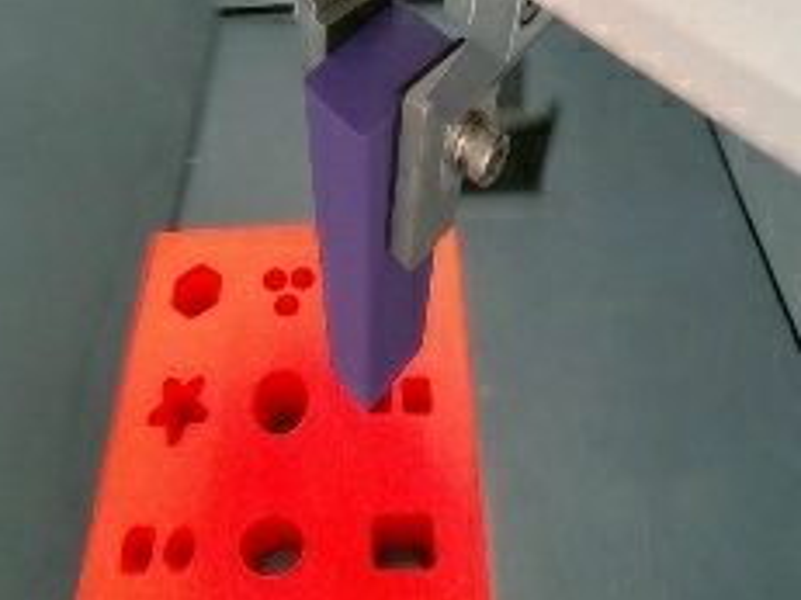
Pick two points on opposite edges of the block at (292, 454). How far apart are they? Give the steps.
Physical size ≈ 22.7 cm
Edges: (107, 453), (475, 456)
Apparent size = sqrt((475 - 107)^2 + (456 - 453)^2) = 368 px
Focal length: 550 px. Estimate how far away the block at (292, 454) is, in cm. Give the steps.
Depth = focal length * physical size / apparent size = 550 * 22.7 / 368 = 33.9 cm
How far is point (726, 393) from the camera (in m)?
0.39
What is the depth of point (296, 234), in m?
0.41
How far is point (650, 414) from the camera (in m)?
0.38
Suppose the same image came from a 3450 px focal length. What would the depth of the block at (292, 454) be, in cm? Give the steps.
Depth = focal length * physical size / apparent size = 3450 * 22.7 / 368 = 212.8 cm
